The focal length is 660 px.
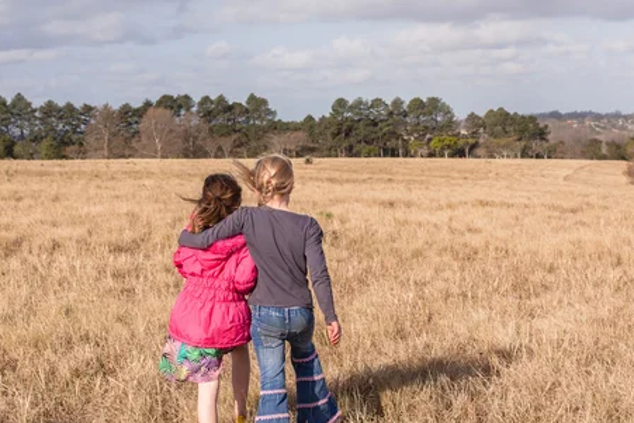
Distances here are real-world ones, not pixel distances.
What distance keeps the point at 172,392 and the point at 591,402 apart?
8.94ft

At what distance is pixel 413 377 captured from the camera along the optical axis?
4.85 m

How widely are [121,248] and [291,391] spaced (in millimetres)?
6832

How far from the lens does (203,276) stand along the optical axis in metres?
3.45

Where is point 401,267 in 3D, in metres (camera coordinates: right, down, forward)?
(1.22, 0.81, 9.49)

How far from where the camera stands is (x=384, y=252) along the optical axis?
10711 millimetres

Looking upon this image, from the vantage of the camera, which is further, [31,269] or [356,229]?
[356,229]

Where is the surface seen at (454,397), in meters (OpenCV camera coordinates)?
(0.92, 1.24, 4.38)

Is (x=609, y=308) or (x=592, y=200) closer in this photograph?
(x=609, y=308)

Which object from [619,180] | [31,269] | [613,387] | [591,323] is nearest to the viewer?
[613,387]

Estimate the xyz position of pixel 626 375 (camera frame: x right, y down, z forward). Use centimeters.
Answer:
(222, 118, 474)

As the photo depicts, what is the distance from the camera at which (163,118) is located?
78.9 metres

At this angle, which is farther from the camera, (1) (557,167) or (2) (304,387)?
(1) (557,167)

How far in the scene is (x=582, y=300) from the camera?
24.7 feet

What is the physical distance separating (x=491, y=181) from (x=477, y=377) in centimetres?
3716

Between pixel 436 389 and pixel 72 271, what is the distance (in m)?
5.55

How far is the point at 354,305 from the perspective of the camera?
6.96m

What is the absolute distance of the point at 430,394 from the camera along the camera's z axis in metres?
4.42

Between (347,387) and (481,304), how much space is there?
10.3ft

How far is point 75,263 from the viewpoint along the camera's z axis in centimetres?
869

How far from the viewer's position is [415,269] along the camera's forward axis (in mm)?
9368

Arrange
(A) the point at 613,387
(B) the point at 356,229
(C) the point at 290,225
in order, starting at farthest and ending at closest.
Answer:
(B) the point at 356,229 → (A) the point at 613,387 → (C) the point at 290,225

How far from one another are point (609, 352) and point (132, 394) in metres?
3.81
